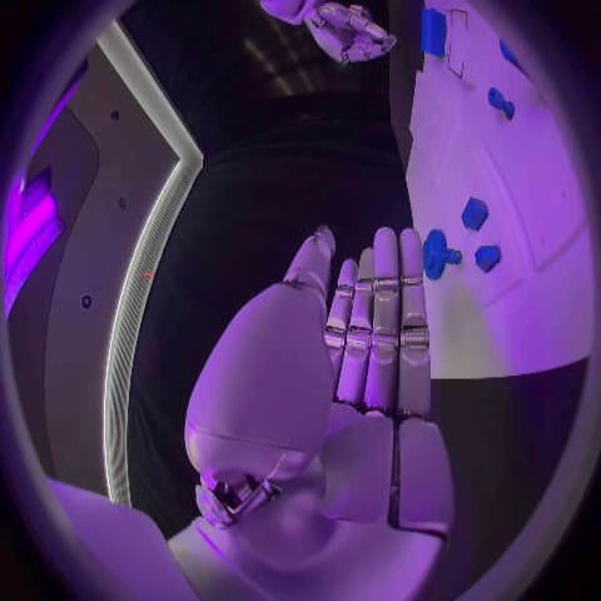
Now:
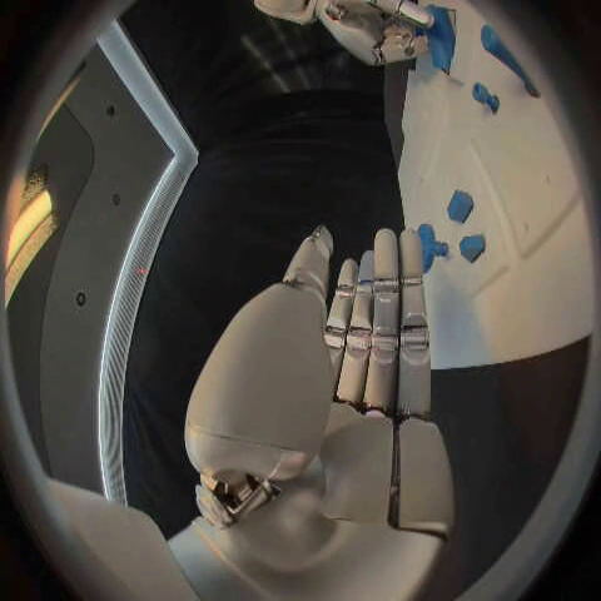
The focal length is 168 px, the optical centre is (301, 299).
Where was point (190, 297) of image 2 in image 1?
[196, 300]
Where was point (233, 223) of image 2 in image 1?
[238, 227]
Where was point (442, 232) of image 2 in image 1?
[455, 239]
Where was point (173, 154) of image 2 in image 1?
[178, 158]
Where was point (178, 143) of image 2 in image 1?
[183, 146]
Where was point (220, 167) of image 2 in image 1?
[226, 170]
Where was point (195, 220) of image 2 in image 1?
[201, 224]
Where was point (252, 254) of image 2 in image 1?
[258, 258]
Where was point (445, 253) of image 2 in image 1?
[458, 261]
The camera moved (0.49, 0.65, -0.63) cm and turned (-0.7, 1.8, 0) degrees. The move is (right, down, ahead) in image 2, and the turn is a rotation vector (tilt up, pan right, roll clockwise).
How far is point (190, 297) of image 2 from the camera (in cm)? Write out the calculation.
Match in image 1: (196, 300)
Lens distortion: too large to triangulate
Depth by eye ≈ 84.6 cm
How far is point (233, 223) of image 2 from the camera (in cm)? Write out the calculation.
Match in image 1: (238, 227)
Lens distortion: too large to triangulate
Depth by eye ≈ 92.5 cm
